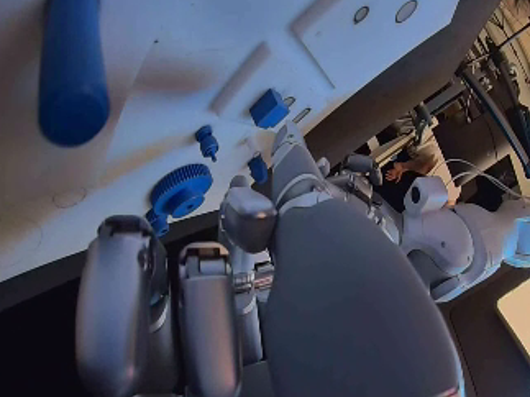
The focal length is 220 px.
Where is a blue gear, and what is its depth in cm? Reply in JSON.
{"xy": [184, 187], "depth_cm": 17.3}
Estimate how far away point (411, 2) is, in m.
0.117
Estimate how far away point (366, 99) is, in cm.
29.7
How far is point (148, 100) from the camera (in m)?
0.092
